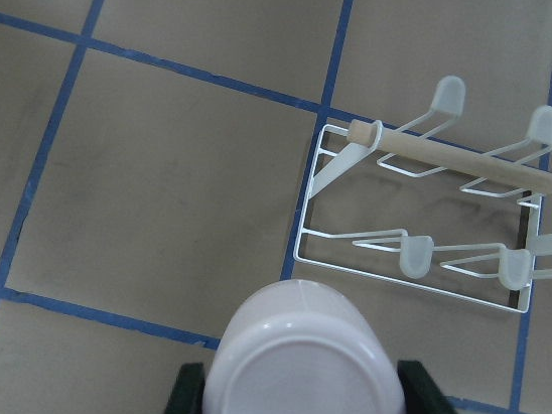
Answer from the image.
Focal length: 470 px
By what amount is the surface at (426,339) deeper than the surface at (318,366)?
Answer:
Roughly 30.5 cm farther from the camera.
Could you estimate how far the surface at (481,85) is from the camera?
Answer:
Looks like 49.6 cm.
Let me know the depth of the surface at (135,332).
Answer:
40.0 cm.
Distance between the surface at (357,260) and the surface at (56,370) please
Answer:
Roughly 27.9 cm.
